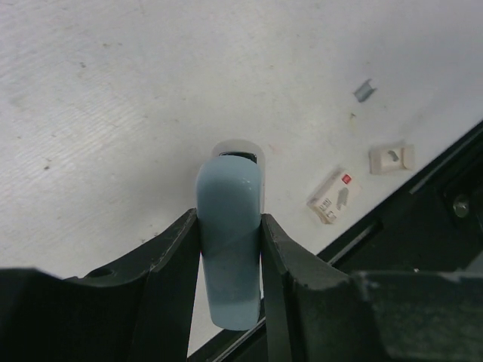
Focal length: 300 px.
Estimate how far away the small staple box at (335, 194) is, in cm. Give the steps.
Real size: about 5.3 cm
Edges: (317, 213), (353, 178)
Size in the image = sqrt((353 - 317)^2 + (213 - 178)^2) = 50 px
Distance from the camera = focal length * real size / size in the image = 300 * 5.3 / 50 = 31.8 cm
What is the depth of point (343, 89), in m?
0.312
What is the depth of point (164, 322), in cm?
8.2
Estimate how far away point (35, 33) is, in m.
0.218
